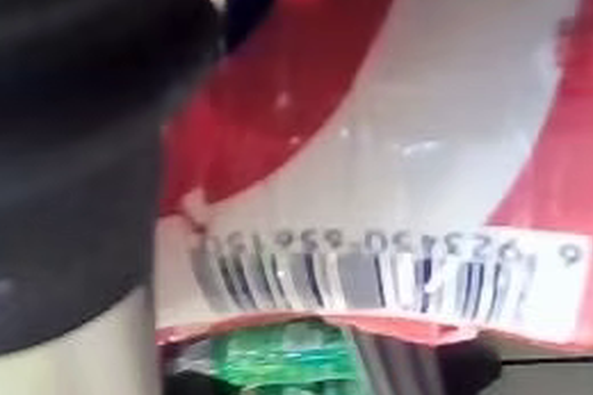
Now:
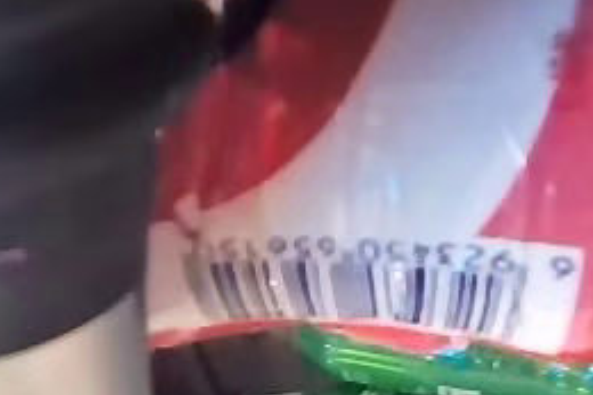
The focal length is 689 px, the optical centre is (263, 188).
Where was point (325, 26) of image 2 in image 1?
moved
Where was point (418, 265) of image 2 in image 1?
moved
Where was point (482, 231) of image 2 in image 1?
moved
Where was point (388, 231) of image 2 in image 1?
moved
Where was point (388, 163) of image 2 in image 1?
moved
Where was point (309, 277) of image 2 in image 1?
moved
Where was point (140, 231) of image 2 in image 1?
on the gripper
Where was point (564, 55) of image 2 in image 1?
moved
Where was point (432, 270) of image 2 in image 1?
moved
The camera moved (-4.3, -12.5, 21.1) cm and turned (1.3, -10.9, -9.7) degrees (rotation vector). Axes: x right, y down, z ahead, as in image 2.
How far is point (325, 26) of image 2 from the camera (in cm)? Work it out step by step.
Match in image 1: it moved, so can't triangulate
Depth ≈ 9.7 cm
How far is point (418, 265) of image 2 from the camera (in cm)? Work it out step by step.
Match in image 1: it moved, so can't triangulate
Depth ≈ 9.1 cm
